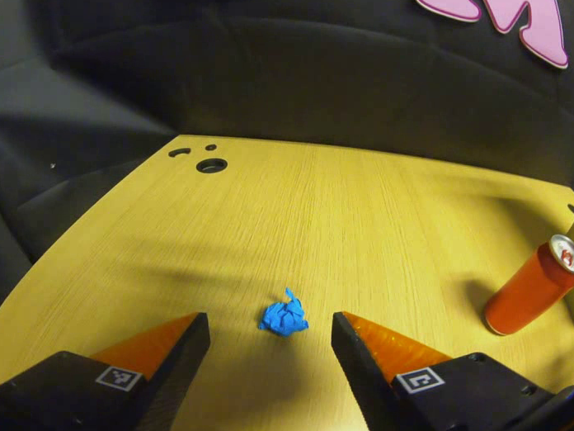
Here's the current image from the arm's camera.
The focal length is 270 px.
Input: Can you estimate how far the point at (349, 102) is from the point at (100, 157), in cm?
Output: The distance of the point at (100, 157) from the point at (349, 102) is about 50 centimetres.
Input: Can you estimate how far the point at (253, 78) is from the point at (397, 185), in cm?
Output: The distance of the point at (397, 185) from the point at (253, 78) is about 30 centimetres.
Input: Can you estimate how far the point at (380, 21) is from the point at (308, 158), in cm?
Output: The distance of the point at (308, 158) from the point at (380, 21) is about 29 centimetres.
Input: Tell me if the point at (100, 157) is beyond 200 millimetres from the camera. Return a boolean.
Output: True
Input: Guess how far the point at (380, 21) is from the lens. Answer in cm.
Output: From the lens, the point at (380, 21) is about 26 centimetres away.
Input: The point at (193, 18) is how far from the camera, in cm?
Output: The point at (193, 18) is at a depth of 27 centimetres.
